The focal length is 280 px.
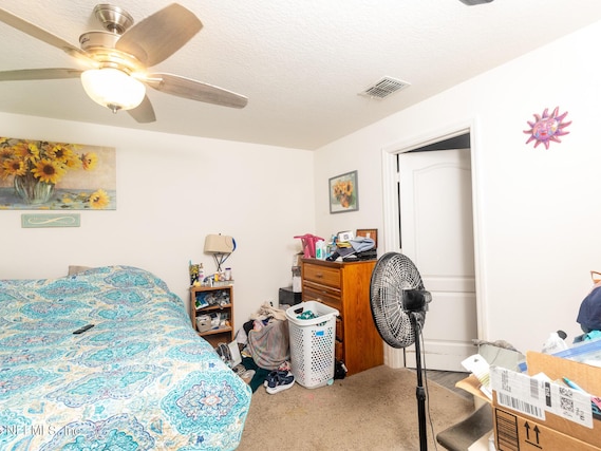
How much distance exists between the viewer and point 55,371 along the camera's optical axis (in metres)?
1.16

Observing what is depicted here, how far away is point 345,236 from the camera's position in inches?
106

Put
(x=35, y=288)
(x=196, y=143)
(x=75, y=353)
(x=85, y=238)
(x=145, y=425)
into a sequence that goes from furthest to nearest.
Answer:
1. (x=196, y=143)
2. (x=85, y=238)
3. (x=35, y=288)
4. (x=75, y=353)
5. (x=145, y=425)

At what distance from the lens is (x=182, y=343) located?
4.44ft

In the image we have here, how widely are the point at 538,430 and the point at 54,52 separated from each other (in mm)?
2515

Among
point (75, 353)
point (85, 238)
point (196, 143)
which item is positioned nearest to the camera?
point (75, 353)

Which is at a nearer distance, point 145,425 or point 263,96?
point 145,425

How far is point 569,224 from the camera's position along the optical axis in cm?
148

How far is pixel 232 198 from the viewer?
3116 millimetres

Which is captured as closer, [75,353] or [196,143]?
[75,353]

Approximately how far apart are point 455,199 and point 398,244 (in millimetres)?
597

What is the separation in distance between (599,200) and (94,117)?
350 centimetres

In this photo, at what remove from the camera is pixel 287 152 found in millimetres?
3444

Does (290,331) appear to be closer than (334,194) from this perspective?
Yes

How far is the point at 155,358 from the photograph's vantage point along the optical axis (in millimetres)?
1213

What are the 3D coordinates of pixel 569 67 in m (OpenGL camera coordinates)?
(1.42, 0.83, -1.46)

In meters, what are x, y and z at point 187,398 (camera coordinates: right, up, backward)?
(-0.42, -0.65, -1.05)

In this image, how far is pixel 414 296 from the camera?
1269mm

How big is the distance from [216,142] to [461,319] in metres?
2.91

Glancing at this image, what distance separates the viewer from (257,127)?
2.71 metres

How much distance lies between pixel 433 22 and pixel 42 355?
8.05 ft

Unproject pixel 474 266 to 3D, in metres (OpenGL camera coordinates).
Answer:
(1.31, -0.31, -2.10)

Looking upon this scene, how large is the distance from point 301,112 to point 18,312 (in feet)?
8.08
